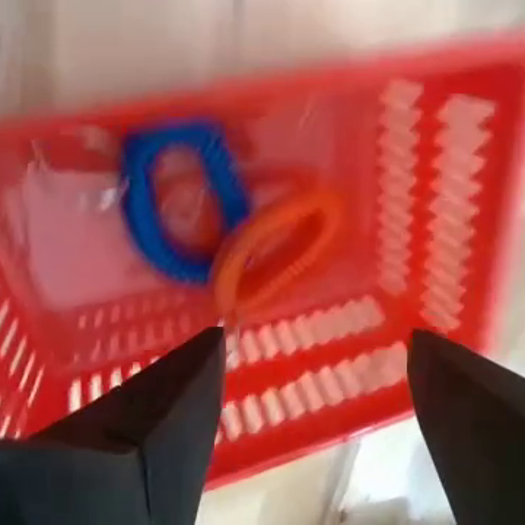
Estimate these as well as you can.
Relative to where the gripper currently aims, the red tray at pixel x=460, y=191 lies 1.6 inches right and 1.1 inches up.
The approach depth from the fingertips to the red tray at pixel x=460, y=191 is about 1.5 inches.
